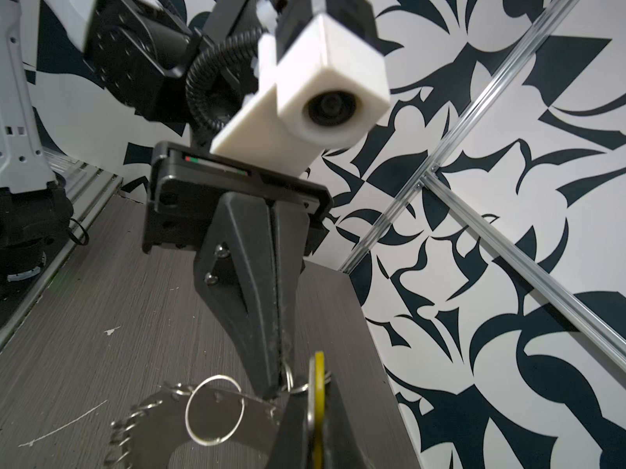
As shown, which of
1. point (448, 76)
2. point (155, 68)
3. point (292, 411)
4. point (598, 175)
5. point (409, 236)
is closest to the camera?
point (292, 411)

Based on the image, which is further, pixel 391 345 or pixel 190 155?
pixel 391 345

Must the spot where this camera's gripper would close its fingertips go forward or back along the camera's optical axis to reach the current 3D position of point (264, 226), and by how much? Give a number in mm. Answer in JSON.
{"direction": "forward", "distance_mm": 30}

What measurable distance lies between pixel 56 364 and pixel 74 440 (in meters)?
0.096

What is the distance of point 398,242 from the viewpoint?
0.835 m

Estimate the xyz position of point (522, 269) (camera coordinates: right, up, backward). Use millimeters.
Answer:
(409, -64, -509)

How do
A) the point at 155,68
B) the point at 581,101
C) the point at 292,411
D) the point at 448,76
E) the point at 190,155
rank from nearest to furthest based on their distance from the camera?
the point at 292,411 → the point at 190,155 → the point at 155,68 → the point at 581,101 → the point at 448,76

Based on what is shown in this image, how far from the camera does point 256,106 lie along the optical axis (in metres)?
0.111

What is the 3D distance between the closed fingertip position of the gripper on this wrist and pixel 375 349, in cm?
70.2

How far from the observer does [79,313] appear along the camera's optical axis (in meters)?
0.402

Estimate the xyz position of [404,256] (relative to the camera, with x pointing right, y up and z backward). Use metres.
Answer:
(0.279, -0.063, -0.800)

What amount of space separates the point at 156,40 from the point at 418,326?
28.69 inches

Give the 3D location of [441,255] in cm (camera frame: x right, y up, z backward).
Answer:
(34.1, -5.3, -69.7)

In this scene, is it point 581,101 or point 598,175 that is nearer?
point 598,175

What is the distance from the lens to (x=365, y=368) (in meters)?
0.658

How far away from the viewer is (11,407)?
29.8 cm

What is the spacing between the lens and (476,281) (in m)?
0.602

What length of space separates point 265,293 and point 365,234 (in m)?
0.846

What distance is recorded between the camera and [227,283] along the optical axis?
0.482ft

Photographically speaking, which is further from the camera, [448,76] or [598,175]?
[448,76]

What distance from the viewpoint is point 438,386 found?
0.598 m

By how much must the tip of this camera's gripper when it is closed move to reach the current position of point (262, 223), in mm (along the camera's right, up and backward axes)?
(-23, 56, -30)

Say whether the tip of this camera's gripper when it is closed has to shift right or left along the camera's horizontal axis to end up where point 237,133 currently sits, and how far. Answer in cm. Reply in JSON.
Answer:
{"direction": "left", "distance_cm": 3.5}

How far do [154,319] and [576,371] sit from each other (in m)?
0.714

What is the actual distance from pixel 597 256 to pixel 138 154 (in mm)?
956

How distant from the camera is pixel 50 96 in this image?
1.780 feet

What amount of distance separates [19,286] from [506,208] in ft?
2.939
